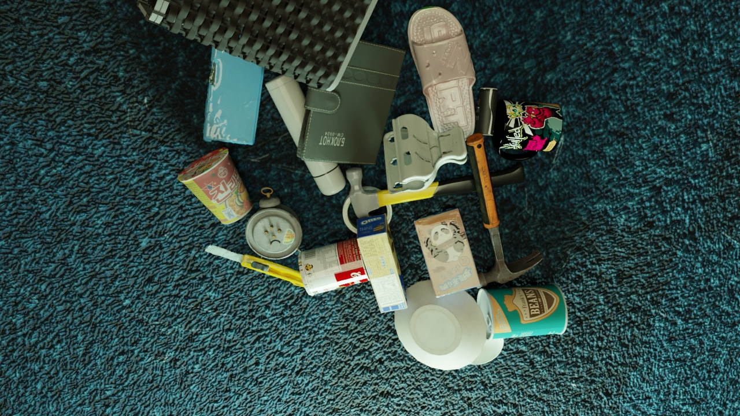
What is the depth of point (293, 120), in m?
0.905
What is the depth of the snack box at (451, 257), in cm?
99.7
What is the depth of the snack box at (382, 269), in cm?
98.8
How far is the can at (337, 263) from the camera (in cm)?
100.1
